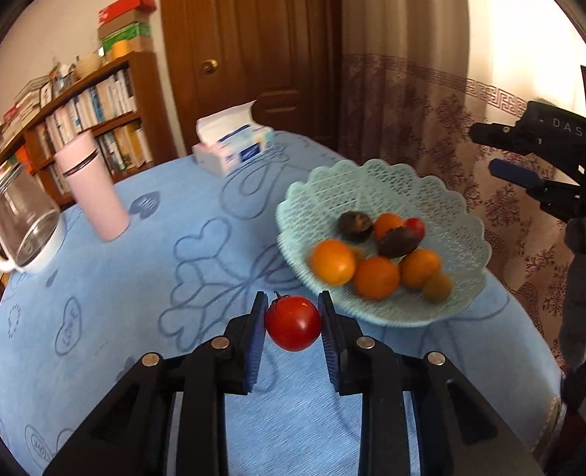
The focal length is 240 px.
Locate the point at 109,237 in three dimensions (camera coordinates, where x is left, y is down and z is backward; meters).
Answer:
(0.276, -0.001, -0.274)

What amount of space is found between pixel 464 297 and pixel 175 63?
1.24 metres

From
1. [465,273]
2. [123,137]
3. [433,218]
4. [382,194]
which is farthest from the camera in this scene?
[123,137]

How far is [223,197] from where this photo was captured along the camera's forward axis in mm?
326

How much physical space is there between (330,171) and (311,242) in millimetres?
94

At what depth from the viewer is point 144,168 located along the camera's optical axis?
2.858ft

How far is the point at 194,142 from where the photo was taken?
3.417 ft

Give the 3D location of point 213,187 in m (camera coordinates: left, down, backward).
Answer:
(0.125, -0.080, -0.348)

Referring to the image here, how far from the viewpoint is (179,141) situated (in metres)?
1.02

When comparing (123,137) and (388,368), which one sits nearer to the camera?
(388,368)

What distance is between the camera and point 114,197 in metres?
0.27

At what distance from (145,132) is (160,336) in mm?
930

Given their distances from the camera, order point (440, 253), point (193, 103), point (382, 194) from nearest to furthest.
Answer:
point (440, 253)
point (382, 194)
point (193, 103)

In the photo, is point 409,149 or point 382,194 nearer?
point 382,194

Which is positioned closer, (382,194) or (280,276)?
(280,276)

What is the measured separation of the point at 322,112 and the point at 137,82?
2.871ft

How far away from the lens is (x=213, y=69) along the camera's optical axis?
816mm

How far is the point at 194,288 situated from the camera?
0.723 feet

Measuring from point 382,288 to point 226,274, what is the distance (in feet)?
0.49

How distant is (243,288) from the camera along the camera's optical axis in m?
0.22

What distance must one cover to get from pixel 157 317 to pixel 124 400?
0.18 metres

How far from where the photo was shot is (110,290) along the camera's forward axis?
21.4 cm

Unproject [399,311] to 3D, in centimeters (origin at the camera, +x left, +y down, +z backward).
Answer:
(-8.8, 6.1, -17.4)
